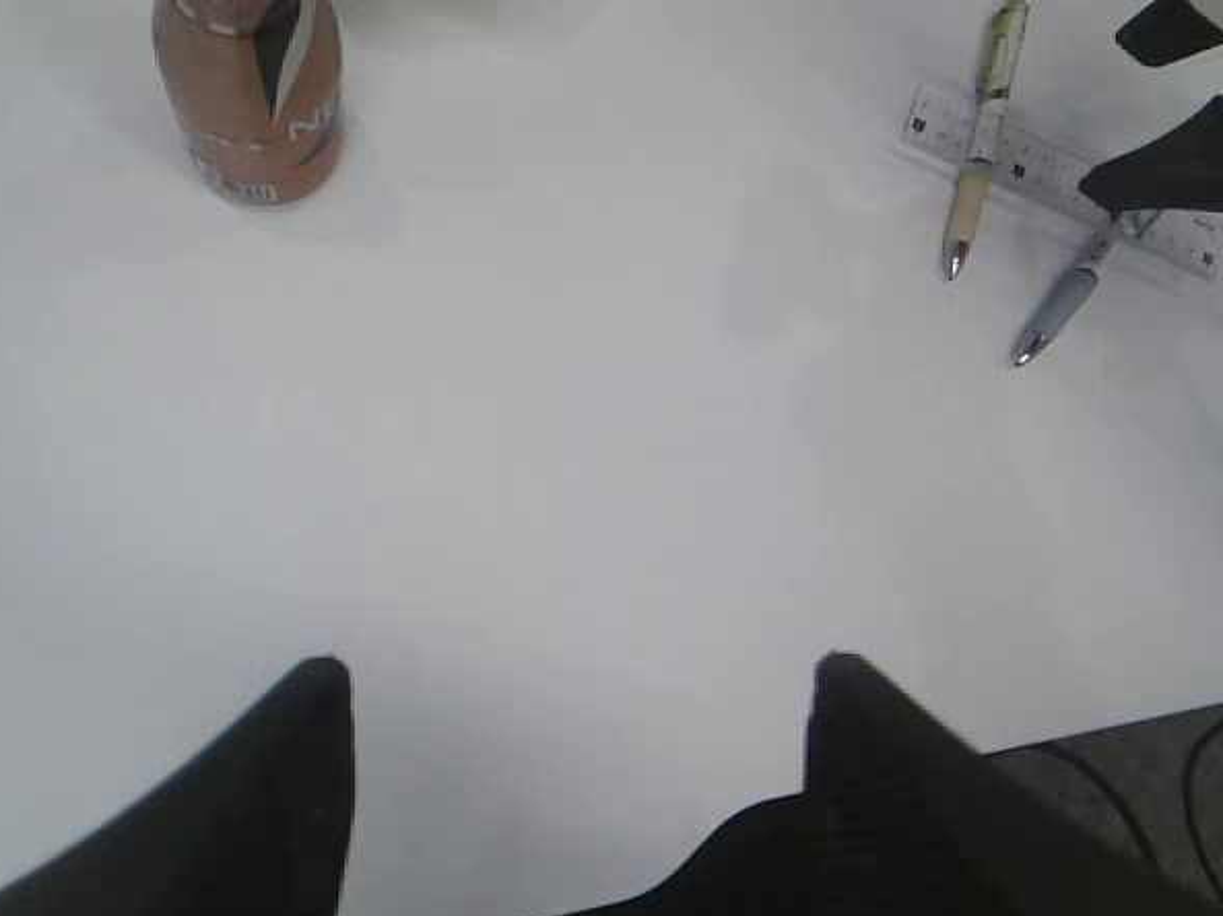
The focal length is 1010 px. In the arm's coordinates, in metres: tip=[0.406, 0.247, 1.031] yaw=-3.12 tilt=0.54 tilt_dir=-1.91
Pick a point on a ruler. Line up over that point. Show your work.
Ruler: pixel (1038, 170)
Where the gripper would land: (425, 637)
Offset right in the picture ≈ 0.275 m
Offset up in the picture ≈ 0.214 m
Picture right, in the arm's axes = (cos(yaw), sin(yaw)) = (cos(-3.12), sin(-3.12)) = (-1.000, -0.022)
Picture up, in the arm's axes = (-sin(yaw), cos(yaw)) = (0.022, -1.000)
Move = offset right × picture right + offset up × picture up = 0.275 × (-1.000, -0.022) + 0.214 × (0.022, -1.000) = (-0.270, -0.220) m
New position = tip + move = (0.406, 0.247) + (-0.270, -0.220) = (0.136, 0.027) m
Length of the move = √((-0.270)² + (-0.220)²) = 0.348 m
Already lined up (within 0.02 m)? 0.348 ≥ 0.02, so no
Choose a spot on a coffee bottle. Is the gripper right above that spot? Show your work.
Coffee bottle: pixel (248, 67)
Where the gripper would land: (425, 637)
Offset right in the picture ≈ -0.062 m
Offset up in the picture ≈ 0.168 m
Picture right, in the arm's axes = (cos(yaw), sin(yaw)) = (cos(-3.12), sin(-3.12)) = (-1.000, -0.022)
Picture up, in the arm's axes = (-sin(yaw), cos(yaw)) = (0.022, -1.000)
Move = offset right × picture right + offset up × picture up = -0.062 × (-1.000, -0.022) + 0.168 × (0.022, -1.000) = (0.066, -0.167) m
New position = tip + move = (0.406, 0.247) + (0.066, -0.167) = (0.472, 0.080) m
Length of the move = √(0.066² + (-0.167)²) = 0.180 m
Lined up (within 0.02 m)? 0.180 ≥ 0.02, so no
